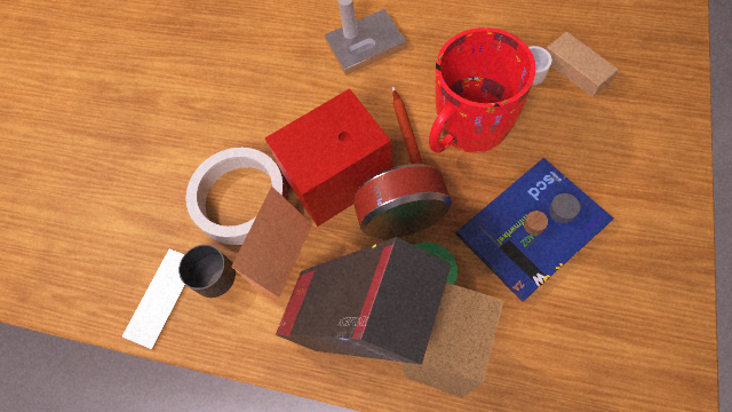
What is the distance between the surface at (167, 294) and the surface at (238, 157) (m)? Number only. 0.15
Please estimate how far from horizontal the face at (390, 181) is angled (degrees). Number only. 11
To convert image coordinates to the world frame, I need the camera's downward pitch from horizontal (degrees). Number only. 66
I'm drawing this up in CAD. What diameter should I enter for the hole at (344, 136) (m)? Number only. 0.01
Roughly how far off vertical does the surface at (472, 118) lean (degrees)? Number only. 1
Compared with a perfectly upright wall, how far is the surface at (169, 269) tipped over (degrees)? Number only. 90
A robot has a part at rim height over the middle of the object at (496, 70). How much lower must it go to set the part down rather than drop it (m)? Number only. 0.09
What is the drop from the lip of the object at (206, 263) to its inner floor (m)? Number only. 0.03
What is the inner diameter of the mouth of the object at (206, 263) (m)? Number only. 0.04
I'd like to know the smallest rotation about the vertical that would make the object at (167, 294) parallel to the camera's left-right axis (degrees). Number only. 69
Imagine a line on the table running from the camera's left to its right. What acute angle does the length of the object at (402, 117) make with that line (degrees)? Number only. 77
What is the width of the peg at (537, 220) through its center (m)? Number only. 0.02
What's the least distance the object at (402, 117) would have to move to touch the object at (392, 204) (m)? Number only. 0.01
